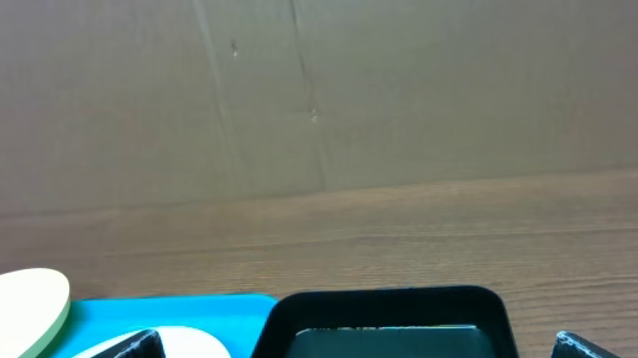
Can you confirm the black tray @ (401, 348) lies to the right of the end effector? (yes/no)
Yes
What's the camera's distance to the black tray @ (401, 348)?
12.9 inches
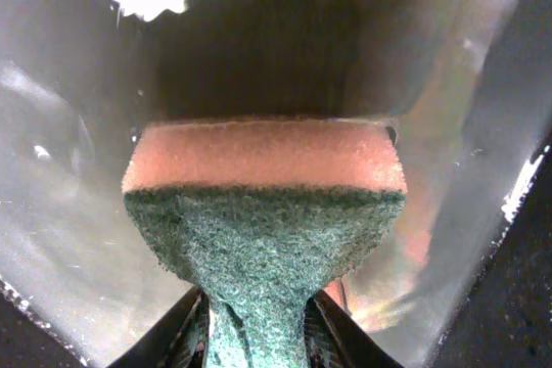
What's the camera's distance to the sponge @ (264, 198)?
2.4 inches
